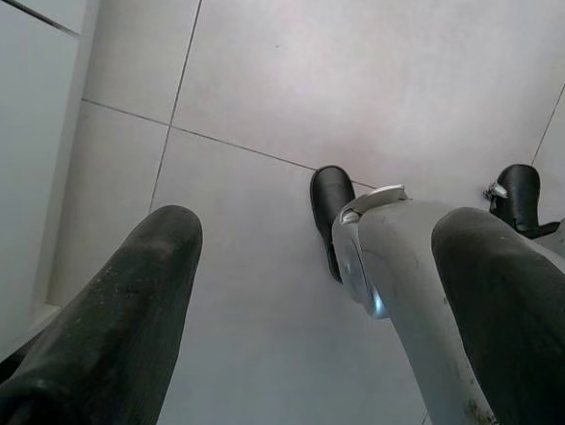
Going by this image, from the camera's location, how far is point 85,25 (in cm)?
51.3

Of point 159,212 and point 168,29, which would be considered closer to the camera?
point 159,212

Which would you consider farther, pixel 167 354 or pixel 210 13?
pixel 210 13

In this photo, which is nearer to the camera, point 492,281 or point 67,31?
point 492,281

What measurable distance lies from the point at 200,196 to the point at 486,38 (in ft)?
1.601

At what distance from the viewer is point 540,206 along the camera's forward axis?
619 millimetres

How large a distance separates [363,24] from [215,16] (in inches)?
8.51

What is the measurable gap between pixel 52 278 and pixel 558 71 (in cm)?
84.3

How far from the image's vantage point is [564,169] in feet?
1.989

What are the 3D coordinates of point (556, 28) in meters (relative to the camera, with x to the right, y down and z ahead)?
(0.404, -0.271, 0.564)

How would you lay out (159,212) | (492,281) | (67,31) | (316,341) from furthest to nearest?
(316,341)
(67,31)
(159,212)
(492,281)

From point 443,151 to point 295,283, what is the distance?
0.308 m

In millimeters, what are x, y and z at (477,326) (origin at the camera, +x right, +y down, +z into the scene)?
(41, 24, 81)

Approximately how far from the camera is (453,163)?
1.956 feet

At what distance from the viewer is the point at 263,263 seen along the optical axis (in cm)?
62.7

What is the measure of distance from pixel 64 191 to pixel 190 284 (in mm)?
601

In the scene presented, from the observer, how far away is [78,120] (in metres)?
0.589

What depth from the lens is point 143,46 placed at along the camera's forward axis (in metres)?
0.578

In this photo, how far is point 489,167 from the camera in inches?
23.49

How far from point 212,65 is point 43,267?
386mm

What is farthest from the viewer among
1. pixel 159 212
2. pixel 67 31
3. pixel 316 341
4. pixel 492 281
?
pixel 316 341

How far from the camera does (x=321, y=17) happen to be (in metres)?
0.568

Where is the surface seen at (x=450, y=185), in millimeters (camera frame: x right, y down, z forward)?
(262, -42, 603)
